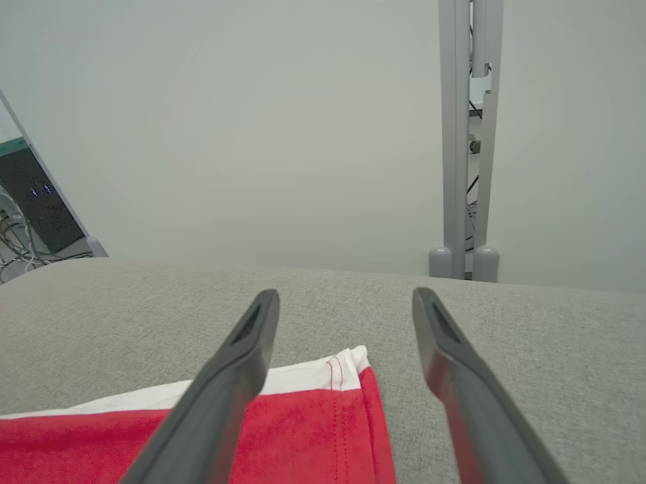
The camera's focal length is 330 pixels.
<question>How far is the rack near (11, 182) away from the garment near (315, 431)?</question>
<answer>190.2 centimeters</answer>
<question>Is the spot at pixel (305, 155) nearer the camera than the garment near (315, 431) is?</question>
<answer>no</answer>
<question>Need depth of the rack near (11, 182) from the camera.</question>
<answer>146.9 centimeters</answer>
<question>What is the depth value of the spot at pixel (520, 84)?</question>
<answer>40.7 centimeters</answer>
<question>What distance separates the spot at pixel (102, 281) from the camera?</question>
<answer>40.7 centimeters</answer>
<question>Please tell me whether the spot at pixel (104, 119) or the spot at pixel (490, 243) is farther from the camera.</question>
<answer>the spot at pixel (104, 119)</answer>
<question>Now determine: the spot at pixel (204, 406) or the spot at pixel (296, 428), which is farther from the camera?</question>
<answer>the spot at pixel (296, 428)</answer>
